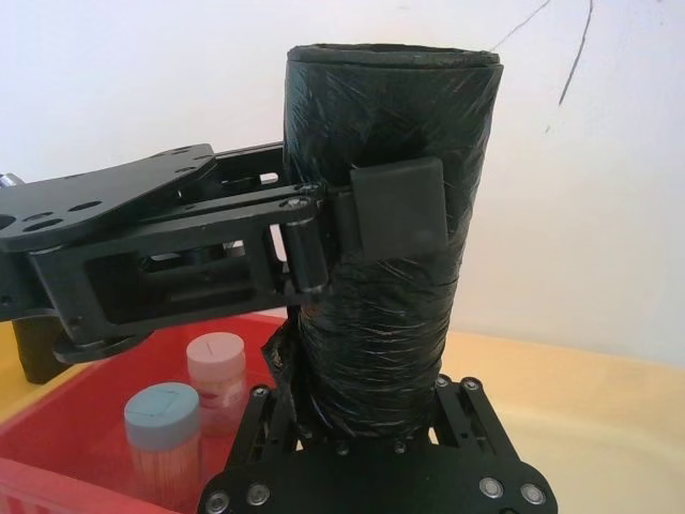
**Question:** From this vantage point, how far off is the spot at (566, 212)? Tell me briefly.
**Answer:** Estimated at 0.436 metres.

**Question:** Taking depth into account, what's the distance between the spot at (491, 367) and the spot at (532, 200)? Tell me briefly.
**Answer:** About 0.179 metres.

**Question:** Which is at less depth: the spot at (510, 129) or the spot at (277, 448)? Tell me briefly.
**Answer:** Should be the spot at (277, 448).

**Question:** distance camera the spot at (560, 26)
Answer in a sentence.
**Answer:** Its depth is about 0.391 metres.

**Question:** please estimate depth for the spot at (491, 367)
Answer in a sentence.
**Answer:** I'd say 0.434 metres.

